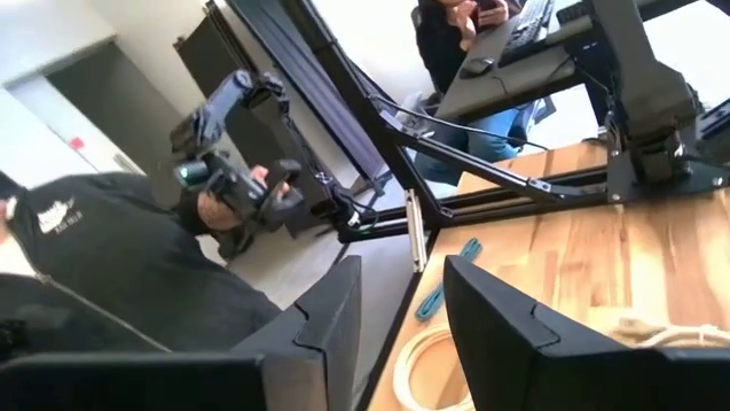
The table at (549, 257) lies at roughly 0.53 meters from the camera.
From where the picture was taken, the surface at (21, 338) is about 0.55 meters away.
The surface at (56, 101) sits 2.94 meters from the camera.
